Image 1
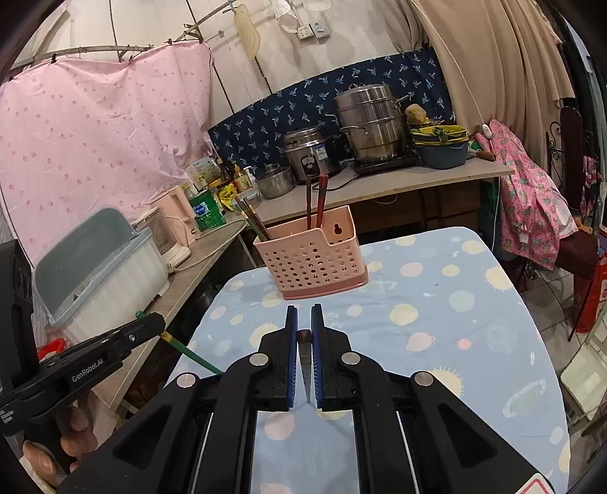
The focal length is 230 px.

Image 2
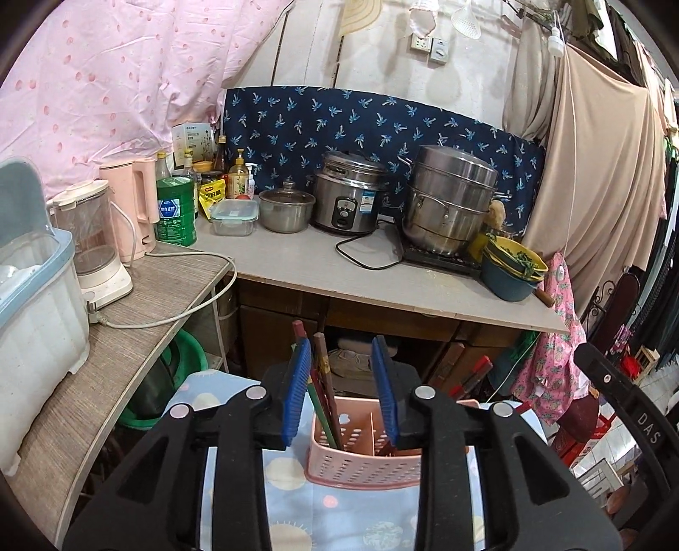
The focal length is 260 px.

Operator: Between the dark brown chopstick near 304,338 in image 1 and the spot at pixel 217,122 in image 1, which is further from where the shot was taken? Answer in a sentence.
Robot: Looking at the spot at pixel 217,122 in image 1 and the dark brown chopstick near 304,338 in image 1, the one further back is the spot at pixel 217,122 in image 1.
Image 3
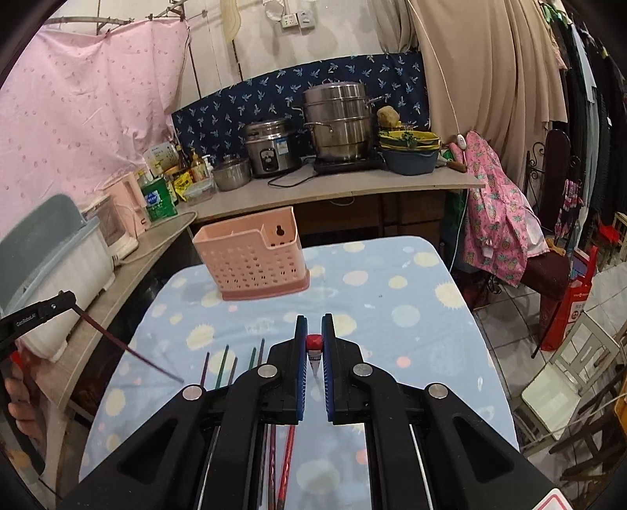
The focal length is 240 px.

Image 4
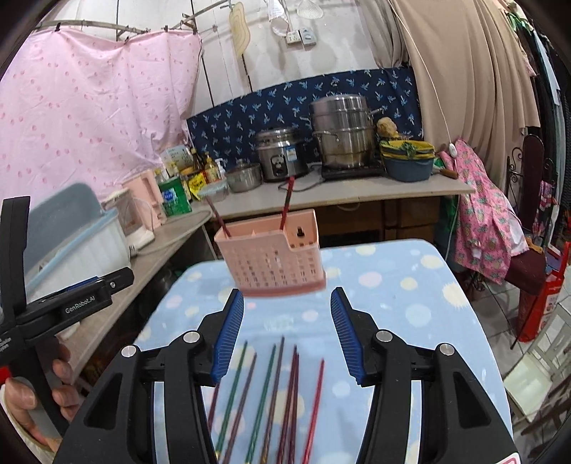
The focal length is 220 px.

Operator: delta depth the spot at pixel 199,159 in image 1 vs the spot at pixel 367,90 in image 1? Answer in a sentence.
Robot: From the viewpoint, the spot at pixel 199,159 in image 1 is farther than the spot at pixel 367,90 in image 1 by approximately 55.8 centimeters.
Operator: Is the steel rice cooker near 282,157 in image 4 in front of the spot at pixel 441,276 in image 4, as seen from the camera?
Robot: no
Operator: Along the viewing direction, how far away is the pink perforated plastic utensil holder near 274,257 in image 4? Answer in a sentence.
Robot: The pink perforated plastic utensil holder near 274,257 in image 4 appears at a camera distance of 39.4 centimeters.
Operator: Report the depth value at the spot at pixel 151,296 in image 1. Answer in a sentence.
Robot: The distance between the lens and the spot at pixel 151,296 in image 1 is 55.5 centimeters.
